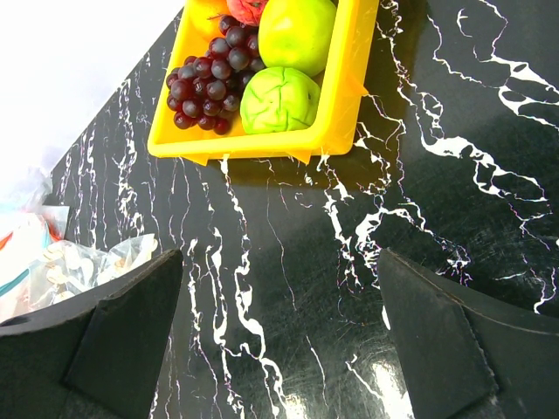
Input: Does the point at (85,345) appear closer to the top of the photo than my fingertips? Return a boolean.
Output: False
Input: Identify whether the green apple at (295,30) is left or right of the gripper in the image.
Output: right
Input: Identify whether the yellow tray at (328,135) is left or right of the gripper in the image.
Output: right
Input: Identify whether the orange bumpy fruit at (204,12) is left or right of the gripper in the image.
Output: left
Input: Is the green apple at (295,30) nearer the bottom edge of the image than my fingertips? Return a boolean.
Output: False
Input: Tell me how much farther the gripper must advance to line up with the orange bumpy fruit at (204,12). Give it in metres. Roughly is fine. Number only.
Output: 0.32
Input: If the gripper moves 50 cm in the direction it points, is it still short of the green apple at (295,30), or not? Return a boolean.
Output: False
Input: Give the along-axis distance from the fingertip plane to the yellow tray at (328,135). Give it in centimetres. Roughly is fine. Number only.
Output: 11
